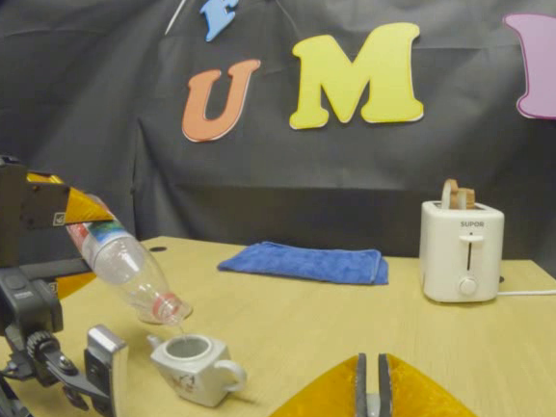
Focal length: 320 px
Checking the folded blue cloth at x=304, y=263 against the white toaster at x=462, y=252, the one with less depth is the white toaster.
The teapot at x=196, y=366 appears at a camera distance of 228 millimetres.
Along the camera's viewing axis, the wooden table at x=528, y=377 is 198 millimetres out.
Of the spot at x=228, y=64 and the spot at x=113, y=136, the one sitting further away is the spot at x=113, y=136.
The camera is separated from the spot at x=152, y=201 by 1320 millimetres.
